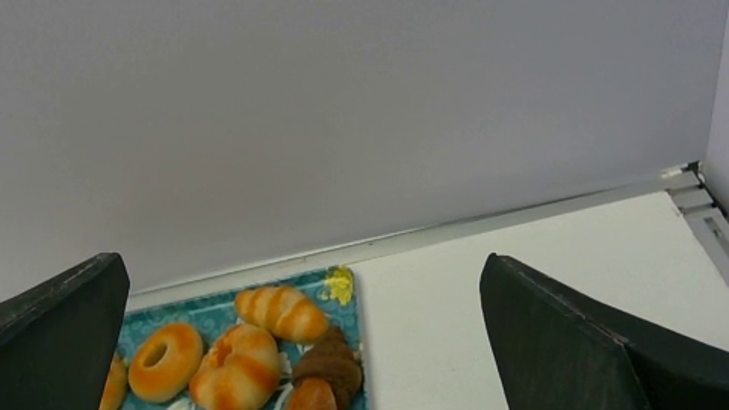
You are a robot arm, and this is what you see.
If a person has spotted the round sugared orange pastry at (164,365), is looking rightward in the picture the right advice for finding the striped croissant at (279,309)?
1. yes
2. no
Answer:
1
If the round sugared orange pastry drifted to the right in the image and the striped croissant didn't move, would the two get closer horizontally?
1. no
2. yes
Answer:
2
